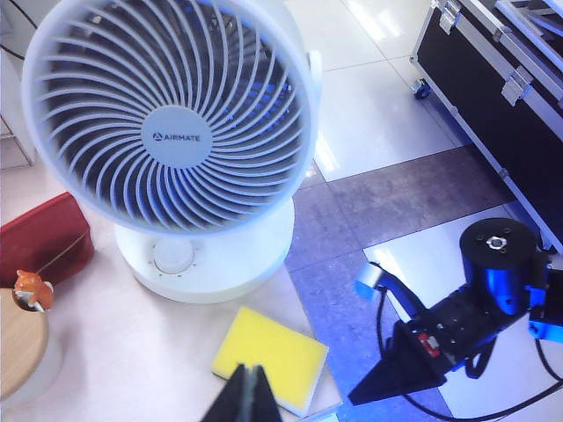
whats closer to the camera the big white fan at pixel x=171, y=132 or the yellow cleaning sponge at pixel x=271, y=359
big white fan
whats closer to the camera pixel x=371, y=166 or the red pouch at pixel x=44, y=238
red pouch at pixel x=44, y=238
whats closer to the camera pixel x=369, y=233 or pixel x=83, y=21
pixel x=83, y=21
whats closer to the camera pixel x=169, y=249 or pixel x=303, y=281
pixel x=169, y=249
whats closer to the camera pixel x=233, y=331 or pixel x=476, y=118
pixel x=233, y=331
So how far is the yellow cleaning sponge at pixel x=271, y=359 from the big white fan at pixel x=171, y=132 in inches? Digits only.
9.6
